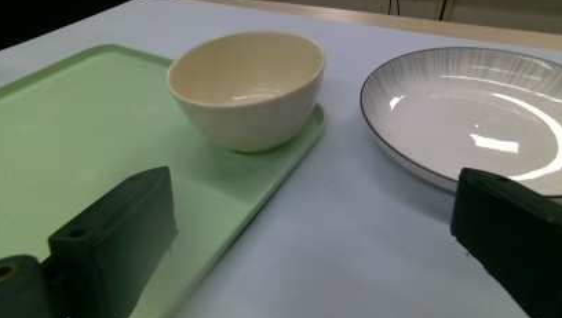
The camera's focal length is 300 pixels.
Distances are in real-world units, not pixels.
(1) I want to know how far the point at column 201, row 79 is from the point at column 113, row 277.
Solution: 22.3 cm
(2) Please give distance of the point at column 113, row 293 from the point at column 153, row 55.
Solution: 38.1 cm
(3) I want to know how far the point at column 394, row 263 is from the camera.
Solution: 17.0 cm
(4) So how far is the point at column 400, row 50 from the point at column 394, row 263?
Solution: 27.9 cm
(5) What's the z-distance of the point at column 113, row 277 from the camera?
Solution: 6.1 cm
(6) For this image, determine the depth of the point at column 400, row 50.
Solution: 35.7 cm
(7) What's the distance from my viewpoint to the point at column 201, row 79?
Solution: 26.1 cm
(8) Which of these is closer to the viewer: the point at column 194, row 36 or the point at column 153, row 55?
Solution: the point at column 153, row 55
